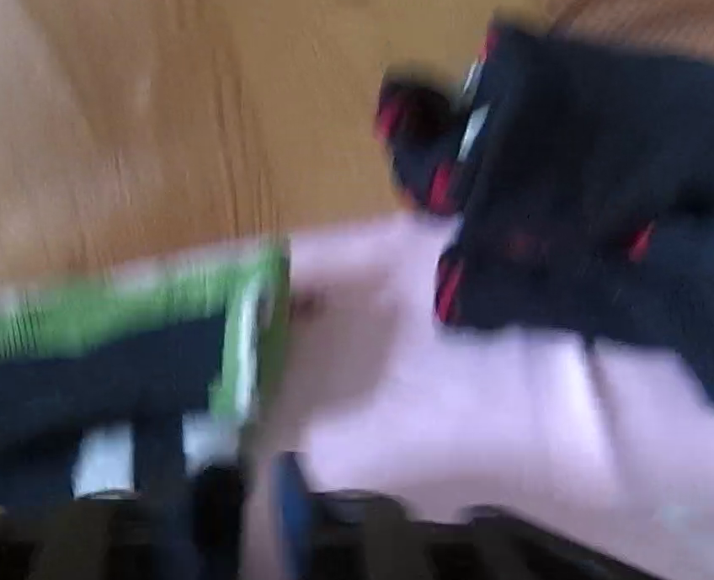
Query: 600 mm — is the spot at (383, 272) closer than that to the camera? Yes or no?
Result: yes
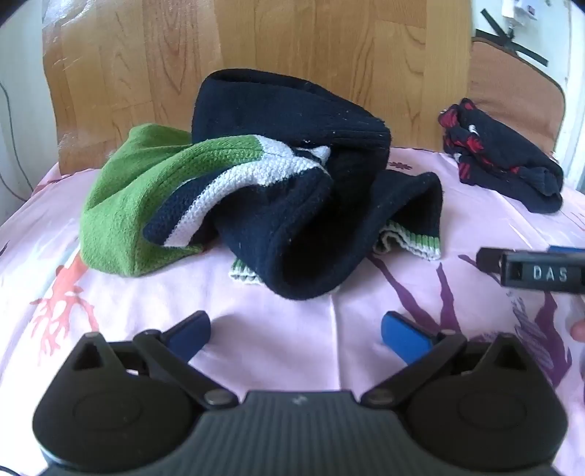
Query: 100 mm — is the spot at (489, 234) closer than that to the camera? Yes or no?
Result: no
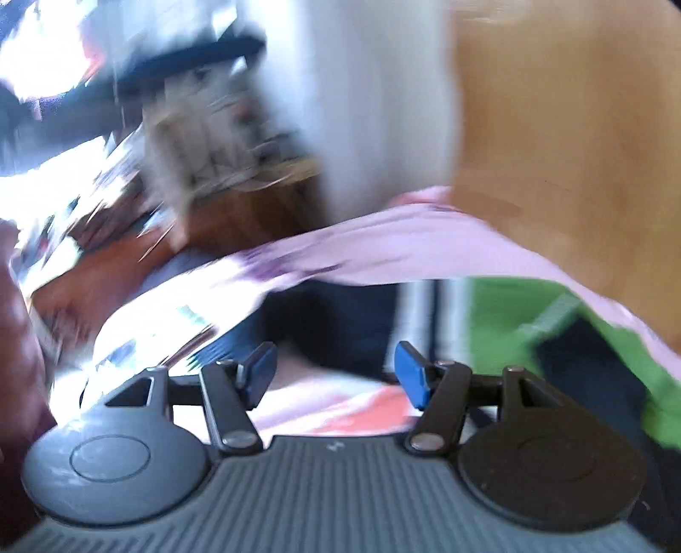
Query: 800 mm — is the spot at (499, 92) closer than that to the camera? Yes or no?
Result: yes
